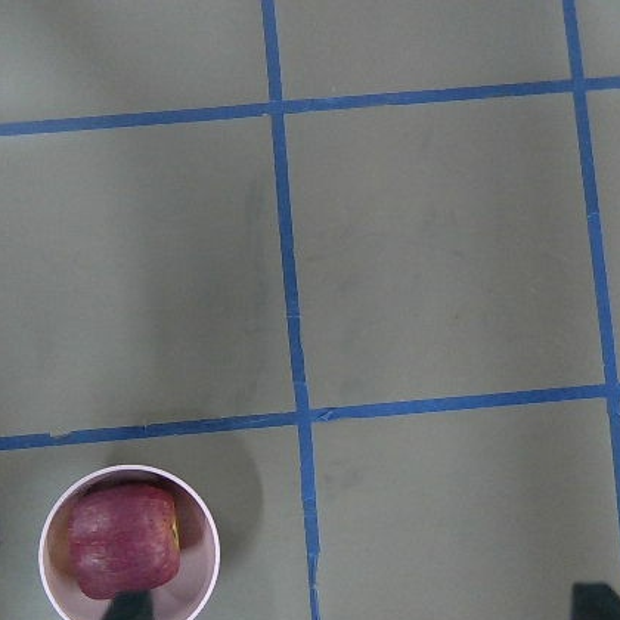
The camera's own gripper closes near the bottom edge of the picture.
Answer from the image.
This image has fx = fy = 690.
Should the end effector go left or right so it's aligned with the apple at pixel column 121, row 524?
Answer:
left
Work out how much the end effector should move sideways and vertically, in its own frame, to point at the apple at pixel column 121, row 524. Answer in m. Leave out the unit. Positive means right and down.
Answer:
[-0.136, 0.083]
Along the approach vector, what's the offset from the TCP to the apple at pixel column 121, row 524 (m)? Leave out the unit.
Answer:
0.282
